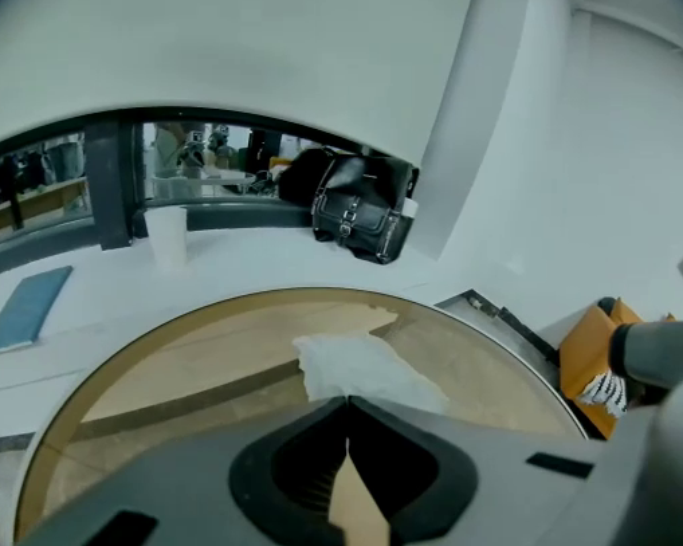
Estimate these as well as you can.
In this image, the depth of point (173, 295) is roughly 27cm.
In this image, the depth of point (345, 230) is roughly 52cm.
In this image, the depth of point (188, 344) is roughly 17cm.
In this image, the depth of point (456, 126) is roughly 58cm.
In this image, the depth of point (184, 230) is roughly 34cm.
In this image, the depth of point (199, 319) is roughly 18cm.
